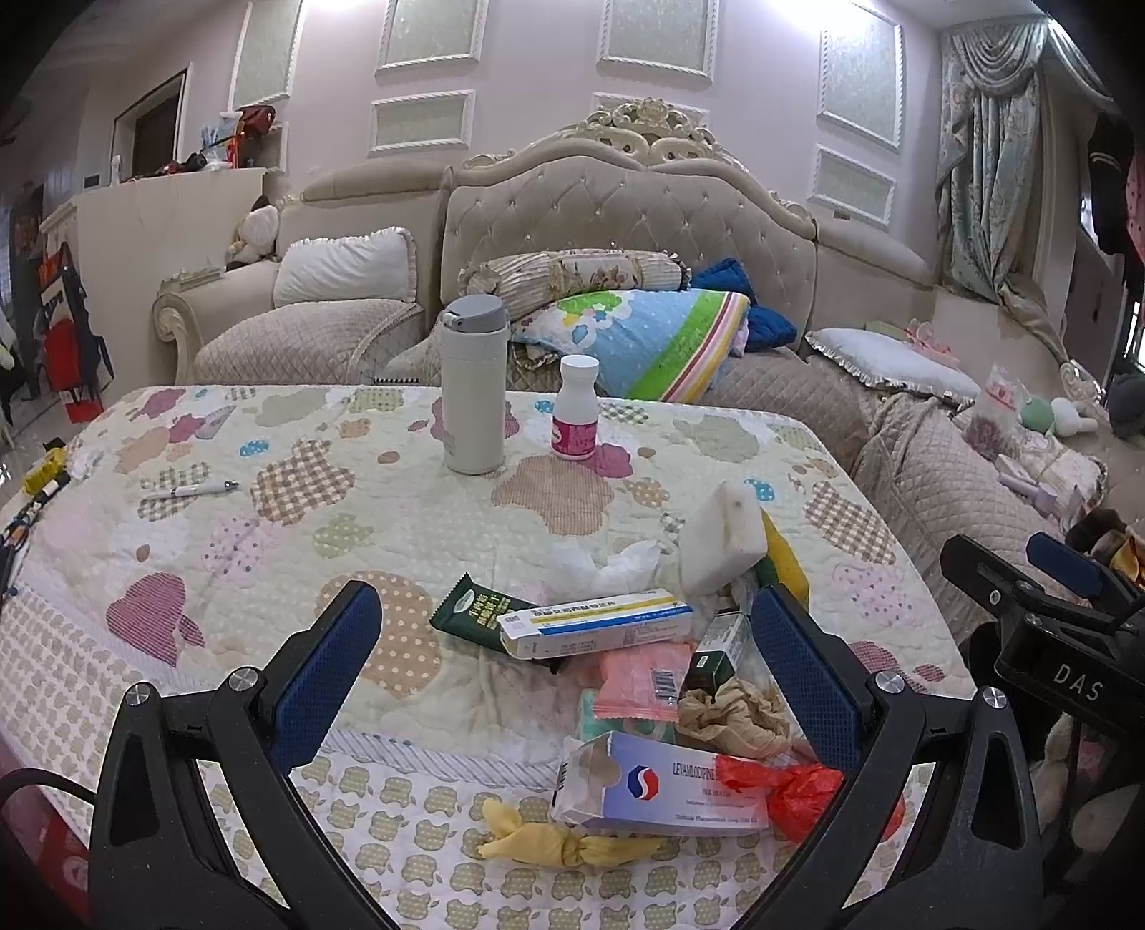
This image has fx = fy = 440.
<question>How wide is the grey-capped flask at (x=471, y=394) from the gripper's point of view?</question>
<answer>Approx. 2.4 inches.</answer>
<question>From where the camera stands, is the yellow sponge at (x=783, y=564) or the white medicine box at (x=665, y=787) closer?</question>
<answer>The white medicine box.</answer>
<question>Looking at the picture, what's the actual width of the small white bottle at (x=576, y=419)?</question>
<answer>Approx. 1.9 inches.</answer>
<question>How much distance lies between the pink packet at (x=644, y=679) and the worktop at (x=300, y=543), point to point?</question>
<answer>Approx. 12.0 inches.</answer>
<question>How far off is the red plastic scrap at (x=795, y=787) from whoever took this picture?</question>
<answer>Approx. 6.5 inches.</answer>
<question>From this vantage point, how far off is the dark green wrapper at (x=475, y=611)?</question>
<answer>Approx. 11.5 inches.</answer>
